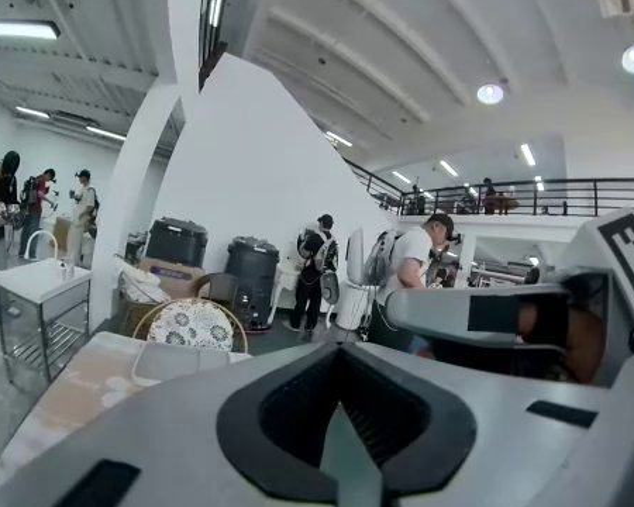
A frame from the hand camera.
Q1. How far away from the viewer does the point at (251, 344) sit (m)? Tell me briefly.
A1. Looks like 2.07 m.

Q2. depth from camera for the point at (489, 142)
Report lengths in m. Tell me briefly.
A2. 4.19 m or so.

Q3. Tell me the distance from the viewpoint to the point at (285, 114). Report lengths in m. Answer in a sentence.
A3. It's about 2.83 m away.

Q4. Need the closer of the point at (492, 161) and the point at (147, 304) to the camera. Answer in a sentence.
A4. The point at (147, 304) is nearer the lens.

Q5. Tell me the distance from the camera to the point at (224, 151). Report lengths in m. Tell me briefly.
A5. Close to 2.53 m.

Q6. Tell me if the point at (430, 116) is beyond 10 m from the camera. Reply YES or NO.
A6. NO

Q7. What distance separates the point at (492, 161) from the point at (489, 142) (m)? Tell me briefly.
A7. Around 1.71 m.

